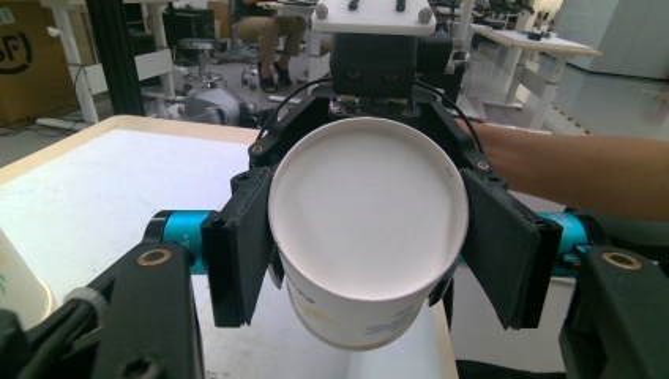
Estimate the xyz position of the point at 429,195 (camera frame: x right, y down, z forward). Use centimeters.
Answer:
(2.4, 0.2, 8.5)

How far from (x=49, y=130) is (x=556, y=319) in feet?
8.327

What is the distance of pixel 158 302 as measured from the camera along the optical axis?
2.19 inches

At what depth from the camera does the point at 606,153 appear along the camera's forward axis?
0.986ft

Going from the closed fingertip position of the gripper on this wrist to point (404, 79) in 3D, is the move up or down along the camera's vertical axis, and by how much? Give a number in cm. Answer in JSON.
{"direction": "up", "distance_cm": 6.2}

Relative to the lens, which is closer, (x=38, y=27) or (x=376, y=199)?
(x=376, y=199)

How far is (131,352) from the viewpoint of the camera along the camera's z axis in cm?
4.6

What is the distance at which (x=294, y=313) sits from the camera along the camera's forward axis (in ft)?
0.939

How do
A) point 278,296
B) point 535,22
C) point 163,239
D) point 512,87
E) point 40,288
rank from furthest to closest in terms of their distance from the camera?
point 512,87 → point 535,22 → point 278,296 → point 40,288 → point 163,239

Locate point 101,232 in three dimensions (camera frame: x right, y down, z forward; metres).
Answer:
(-0.244, 0.047, 0.358)

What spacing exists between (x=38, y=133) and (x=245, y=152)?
196.7 centimetres

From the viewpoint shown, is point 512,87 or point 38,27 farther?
point 512,87

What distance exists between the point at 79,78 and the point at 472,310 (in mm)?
2102

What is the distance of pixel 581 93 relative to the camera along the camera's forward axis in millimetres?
3723

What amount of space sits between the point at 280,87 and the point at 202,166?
274.1 cm

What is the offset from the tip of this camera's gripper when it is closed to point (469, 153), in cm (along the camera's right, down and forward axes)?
(5.7, -2.4, 5.7)

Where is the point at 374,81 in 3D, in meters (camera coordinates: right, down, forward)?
(0.021, -0.054, 0.173)

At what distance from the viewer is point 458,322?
3.362 ft

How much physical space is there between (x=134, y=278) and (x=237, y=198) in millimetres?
29

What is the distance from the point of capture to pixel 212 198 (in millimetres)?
422

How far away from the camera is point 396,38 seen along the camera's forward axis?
0.517ft

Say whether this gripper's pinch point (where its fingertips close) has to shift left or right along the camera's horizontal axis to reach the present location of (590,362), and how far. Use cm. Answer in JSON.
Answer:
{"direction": "right", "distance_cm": 3.7}

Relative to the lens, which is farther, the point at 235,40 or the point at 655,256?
the point at 235,40

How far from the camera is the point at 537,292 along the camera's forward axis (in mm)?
71

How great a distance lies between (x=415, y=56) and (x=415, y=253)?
121mm

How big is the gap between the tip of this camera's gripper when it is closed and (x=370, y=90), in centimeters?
8.9

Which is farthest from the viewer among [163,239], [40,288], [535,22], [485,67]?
[485,67]
